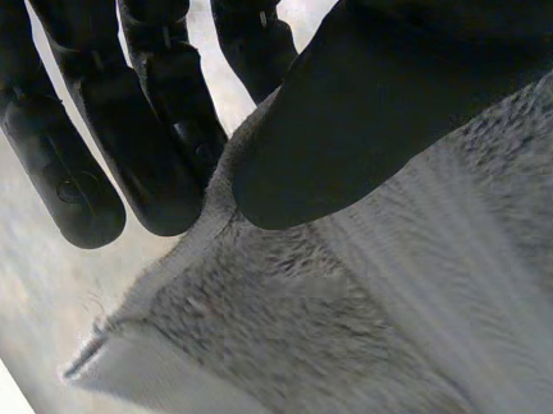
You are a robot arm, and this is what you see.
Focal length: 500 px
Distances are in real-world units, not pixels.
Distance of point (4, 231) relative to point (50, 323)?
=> 14.5 cm.
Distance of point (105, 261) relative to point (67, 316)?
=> 9.0 cm.
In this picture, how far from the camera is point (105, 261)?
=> 60.5 cm.
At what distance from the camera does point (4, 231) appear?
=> 64.8 cm.
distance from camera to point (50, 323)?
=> 61.5 cm.
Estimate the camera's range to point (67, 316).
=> 61.0 cm.
